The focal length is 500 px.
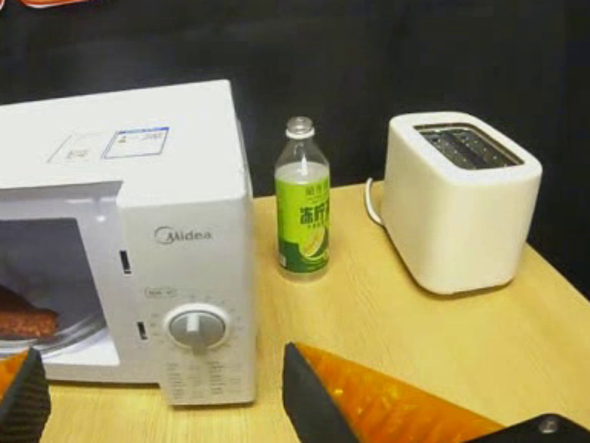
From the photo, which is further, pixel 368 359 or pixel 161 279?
pixel 368 359

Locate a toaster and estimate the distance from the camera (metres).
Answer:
[460, 203], 0.464 metres

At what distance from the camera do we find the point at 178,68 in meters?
0.662

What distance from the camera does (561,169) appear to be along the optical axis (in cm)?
83.2

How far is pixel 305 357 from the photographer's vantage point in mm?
153

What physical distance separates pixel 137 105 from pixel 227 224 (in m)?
0.243

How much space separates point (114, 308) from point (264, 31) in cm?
50.2

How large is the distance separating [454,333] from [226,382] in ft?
0.790

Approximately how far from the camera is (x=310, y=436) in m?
0.136

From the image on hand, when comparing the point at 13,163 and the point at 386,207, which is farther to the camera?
the point at 386,207

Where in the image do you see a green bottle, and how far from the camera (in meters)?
(302, 200), 0.526 meters

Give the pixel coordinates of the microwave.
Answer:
(74, 235)

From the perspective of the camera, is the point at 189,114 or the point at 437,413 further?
the point at 189,114

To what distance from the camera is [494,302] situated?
20.17 inches

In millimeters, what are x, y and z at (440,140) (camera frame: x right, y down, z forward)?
(172, -97, 542)

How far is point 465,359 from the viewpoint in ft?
1.460

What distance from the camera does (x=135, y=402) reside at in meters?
0.408

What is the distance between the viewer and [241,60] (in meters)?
0.674

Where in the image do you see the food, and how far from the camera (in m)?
[8,316], 0.426 m

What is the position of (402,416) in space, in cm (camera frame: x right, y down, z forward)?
(3.1, 5.8, 11.8)

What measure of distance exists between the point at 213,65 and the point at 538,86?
0.584 meters
